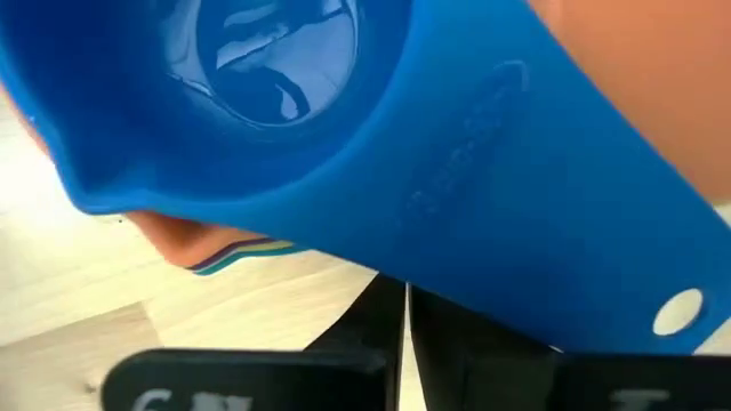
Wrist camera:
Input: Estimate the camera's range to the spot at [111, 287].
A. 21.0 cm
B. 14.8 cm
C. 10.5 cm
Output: B
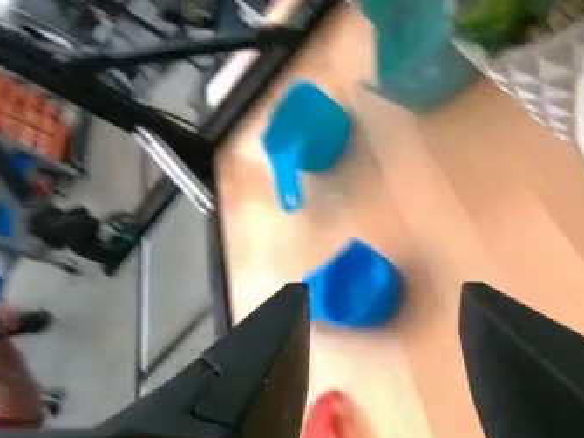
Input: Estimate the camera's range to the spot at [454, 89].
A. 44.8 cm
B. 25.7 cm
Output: A
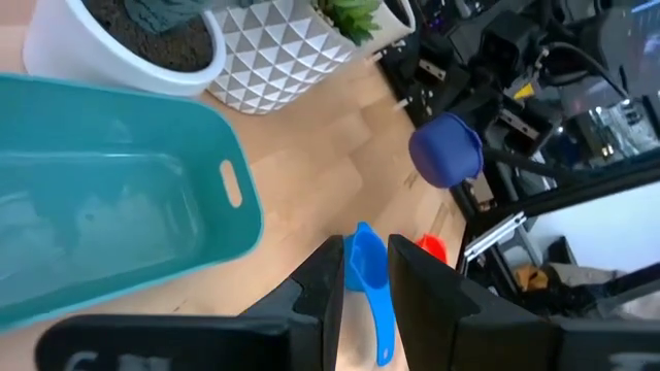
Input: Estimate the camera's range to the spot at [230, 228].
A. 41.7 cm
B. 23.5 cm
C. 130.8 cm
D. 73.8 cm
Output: B
